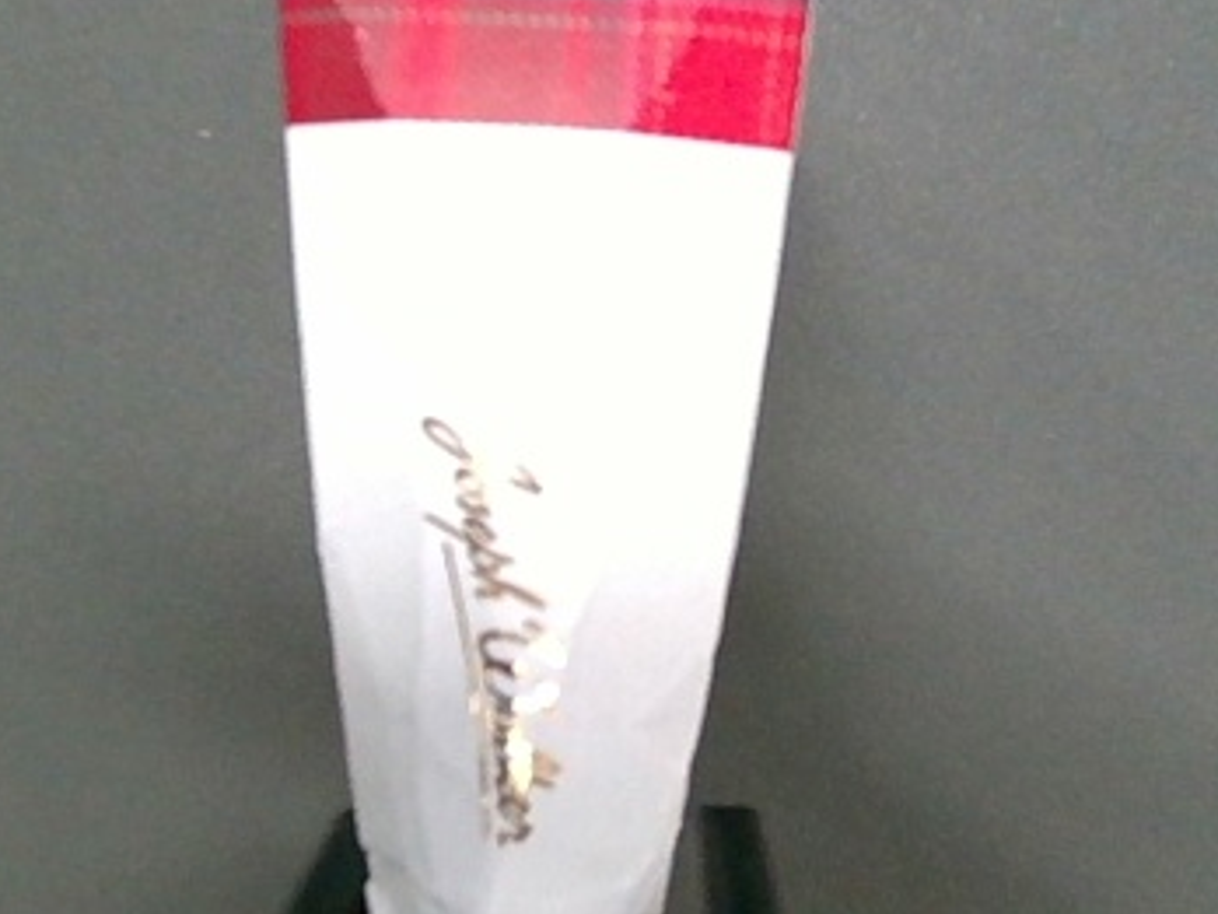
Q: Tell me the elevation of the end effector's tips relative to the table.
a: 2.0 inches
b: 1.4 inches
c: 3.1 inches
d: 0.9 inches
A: a
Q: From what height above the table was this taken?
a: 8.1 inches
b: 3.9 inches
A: a
